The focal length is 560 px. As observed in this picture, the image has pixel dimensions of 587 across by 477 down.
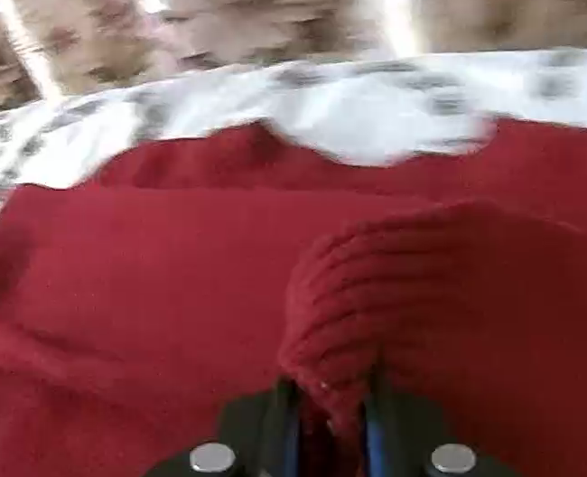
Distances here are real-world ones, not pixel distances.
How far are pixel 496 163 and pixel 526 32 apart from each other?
357mm

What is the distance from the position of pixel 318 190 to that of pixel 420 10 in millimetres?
233

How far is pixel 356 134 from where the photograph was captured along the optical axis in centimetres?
29.5

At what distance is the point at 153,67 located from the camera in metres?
0.683

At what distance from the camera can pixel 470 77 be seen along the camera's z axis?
302 mm

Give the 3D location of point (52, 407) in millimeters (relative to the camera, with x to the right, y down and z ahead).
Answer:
(-103, 73, 213)

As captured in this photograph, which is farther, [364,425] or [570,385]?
[570,385]

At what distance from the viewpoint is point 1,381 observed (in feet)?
0.759

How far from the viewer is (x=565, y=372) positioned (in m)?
0.135

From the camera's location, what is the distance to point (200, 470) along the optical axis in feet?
0.252

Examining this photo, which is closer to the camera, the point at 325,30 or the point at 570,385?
the point at 570,385

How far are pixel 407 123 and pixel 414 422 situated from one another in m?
0.224

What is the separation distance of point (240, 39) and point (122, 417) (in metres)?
0.423

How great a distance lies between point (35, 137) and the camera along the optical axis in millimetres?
421

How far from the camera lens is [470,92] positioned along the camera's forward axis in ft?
0.961

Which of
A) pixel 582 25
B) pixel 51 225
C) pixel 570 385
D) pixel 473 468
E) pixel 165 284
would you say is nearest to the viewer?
pixel 473 468

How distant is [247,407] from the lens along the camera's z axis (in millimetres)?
96

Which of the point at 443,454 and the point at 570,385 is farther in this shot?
the point at 570,385

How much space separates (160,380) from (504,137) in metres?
0.180

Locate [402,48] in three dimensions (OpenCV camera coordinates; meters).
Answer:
(0.091, -0.161, 0.445)

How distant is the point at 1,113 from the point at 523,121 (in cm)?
47.6

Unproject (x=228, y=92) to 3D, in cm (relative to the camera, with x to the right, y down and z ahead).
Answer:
(-4.4, -9.7, 36.1)

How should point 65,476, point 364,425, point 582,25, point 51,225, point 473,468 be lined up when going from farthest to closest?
point 582,25, point 51,225, point 65,476, point 364,425, point 473,468
